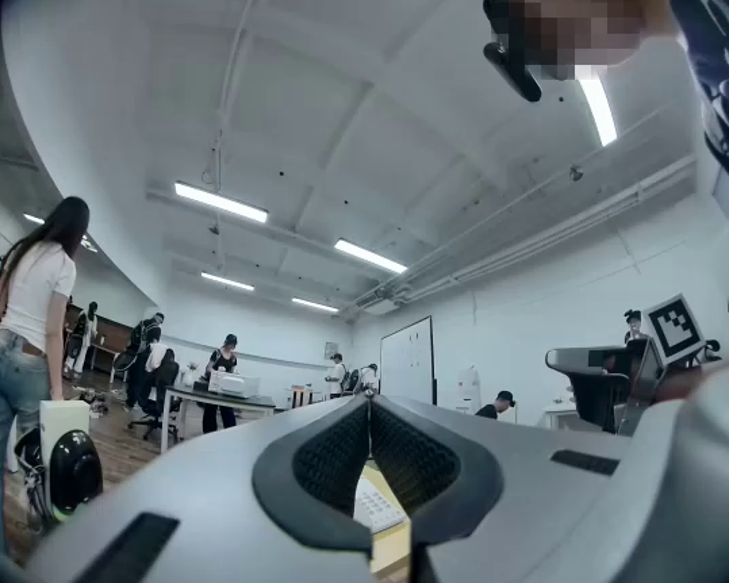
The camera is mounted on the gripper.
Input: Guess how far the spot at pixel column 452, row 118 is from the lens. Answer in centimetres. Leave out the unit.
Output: 201.7
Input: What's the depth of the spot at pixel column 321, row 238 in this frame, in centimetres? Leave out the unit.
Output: 422.5
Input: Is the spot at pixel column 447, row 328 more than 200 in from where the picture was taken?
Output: no
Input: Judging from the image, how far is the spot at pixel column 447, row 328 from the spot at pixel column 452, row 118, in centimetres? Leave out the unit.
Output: 350.1
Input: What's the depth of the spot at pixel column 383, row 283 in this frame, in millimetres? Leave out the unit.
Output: 4355
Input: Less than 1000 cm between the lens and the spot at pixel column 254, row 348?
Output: yes
